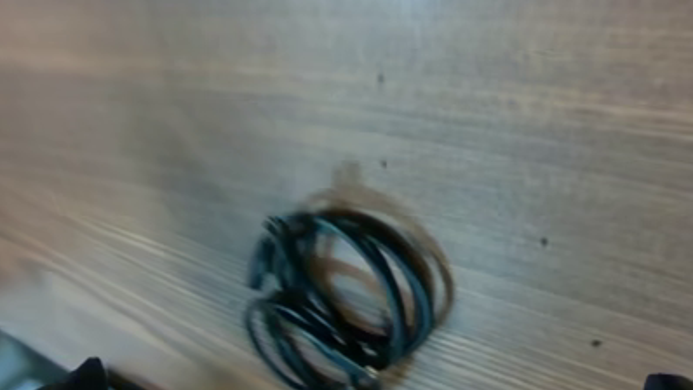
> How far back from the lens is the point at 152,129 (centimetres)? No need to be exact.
roughly 39 cm
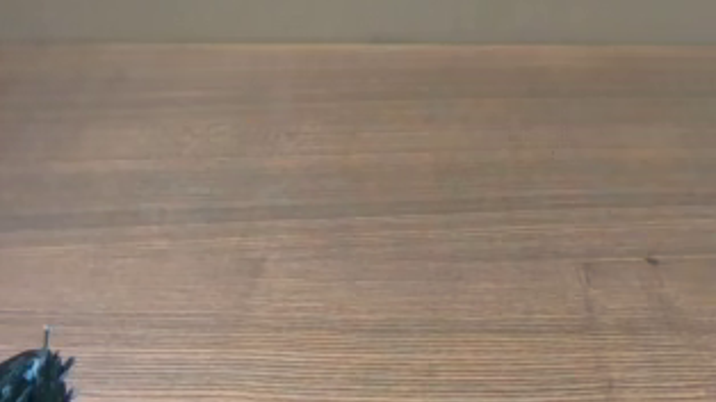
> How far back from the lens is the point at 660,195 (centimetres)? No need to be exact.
roughly 42 cm
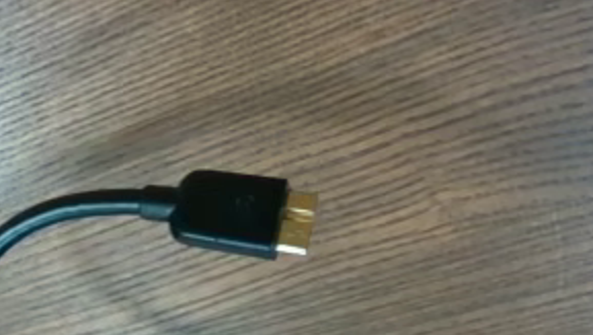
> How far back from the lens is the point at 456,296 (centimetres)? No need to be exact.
roughly 19 cm
